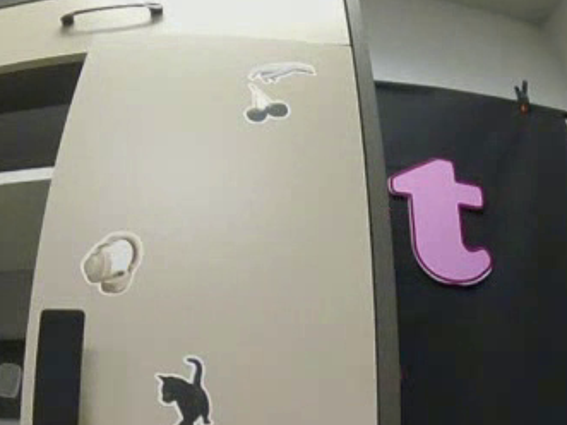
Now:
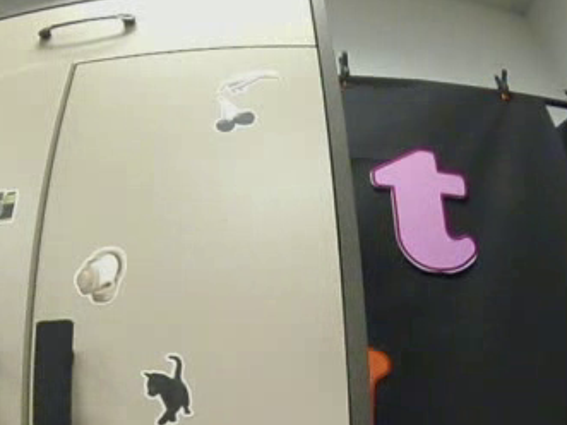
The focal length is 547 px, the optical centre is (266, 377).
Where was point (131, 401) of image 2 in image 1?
[144, 407]
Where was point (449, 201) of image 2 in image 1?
[466, 212]
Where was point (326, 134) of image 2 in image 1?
[360, 128]
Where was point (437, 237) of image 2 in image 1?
[453, 248]
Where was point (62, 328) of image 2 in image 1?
[70, 319]
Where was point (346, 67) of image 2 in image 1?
[372, 69]
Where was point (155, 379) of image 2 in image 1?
[171, 383]
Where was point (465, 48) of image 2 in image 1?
[482, 58]
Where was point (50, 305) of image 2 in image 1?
[57, 293]
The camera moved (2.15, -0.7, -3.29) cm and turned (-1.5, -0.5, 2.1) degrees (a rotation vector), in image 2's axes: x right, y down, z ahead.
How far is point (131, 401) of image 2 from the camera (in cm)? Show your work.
Match in image 1: (144, 407)
Lens distortion: small
Without the rotation = (144, 407) rotated by (1.5, 0.5, -2.1) degrees = (150, 397)
Shift in x = 150 - 131 = 19 px
Pixels from centre = 150 - 266 = -116 px
Depth = (focal length × move right - pixels from centre × move ahead) / shift = (547 × 2.15 - (-116) × (-3.29)) / 19 = (1176.05 - 381.64) / 19 = 794.41 / 19 = 41.8 cm
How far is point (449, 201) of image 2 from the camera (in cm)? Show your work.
Match in image 1: (466, 212)
Lens distortion: too large to triangulate
Estimated depth ≈ 95.6 cm
